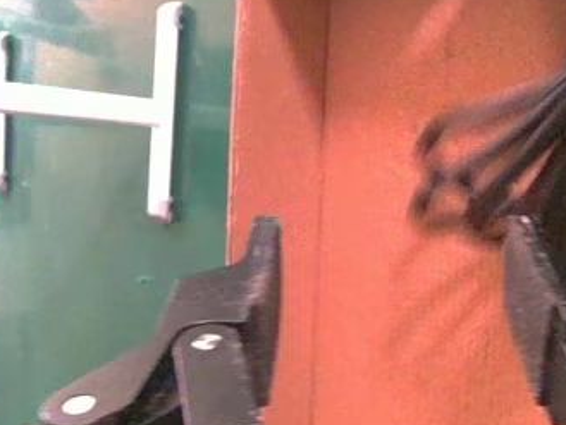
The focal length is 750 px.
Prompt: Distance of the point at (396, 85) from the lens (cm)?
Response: Around 32.2cm.

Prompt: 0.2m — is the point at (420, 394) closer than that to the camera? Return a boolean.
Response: false

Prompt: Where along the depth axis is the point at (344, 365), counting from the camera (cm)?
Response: It's roughly 34.6cm from the lens.

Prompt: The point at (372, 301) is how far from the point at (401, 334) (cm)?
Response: The distance is about 2.1cm.

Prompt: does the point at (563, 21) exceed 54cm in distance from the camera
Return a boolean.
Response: false

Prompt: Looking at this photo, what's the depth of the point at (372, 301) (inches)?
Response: Close to 13.3in.

